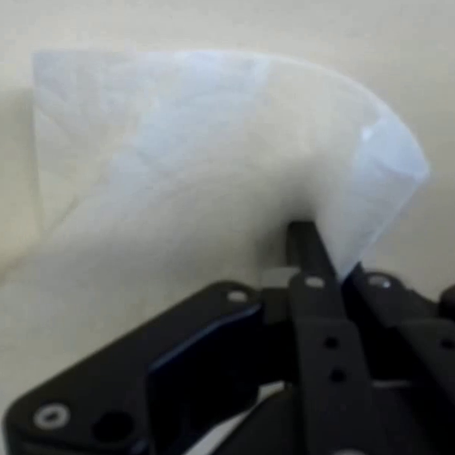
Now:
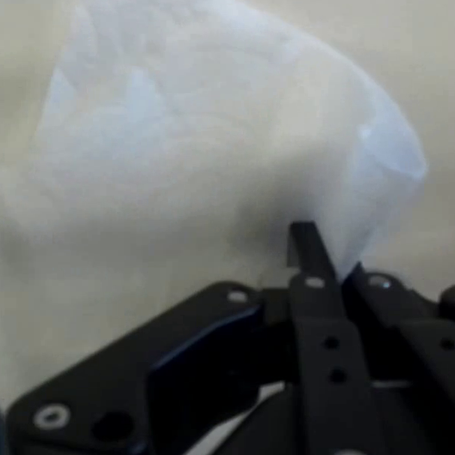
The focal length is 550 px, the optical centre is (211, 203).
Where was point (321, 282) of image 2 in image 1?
on the gripper
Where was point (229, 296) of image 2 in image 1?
on the gripper
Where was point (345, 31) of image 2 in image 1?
[236, 177]
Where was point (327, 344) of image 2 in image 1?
on the gripper
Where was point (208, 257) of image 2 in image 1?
hidden
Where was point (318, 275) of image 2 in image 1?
on the gripper
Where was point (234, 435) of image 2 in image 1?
on the gripper
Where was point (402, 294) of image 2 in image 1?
on the gripper
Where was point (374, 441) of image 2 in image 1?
on the gripper
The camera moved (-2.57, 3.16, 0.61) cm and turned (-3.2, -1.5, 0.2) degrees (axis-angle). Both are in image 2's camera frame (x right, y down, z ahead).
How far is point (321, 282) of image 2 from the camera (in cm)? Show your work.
Same point in image 1: it moves with the camera, so can't triangulate
Estimated depth: about 12.6 cm
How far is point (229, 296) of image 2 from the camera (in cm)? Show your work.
Same point in image 1: it moves with the camera, so can't triangulate
Estimated depth: about 11.8 cm
